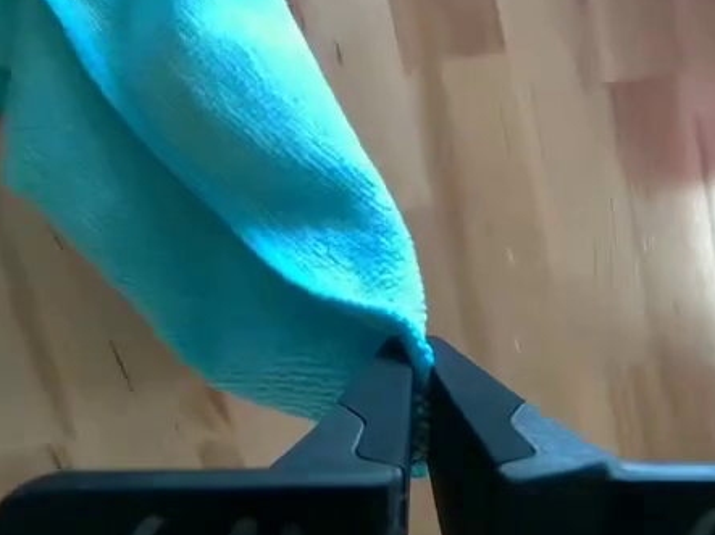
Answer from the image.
| viewer distance to the spot at pixel (669,460) | 23.1 cm |
| the spot at pixel (455,29) z distance from camera | 19.5 cm |
| direct distance the spot at pixel (455,29)–the spot at pixel (321,62) | 5.4 cm |
| the spot at pixel (321,62)/the spot at pixel (402,358) farther from lens | the spot at pixel (321,62) |
| range to the spot at pixel (417,15) | 19.0 cm |
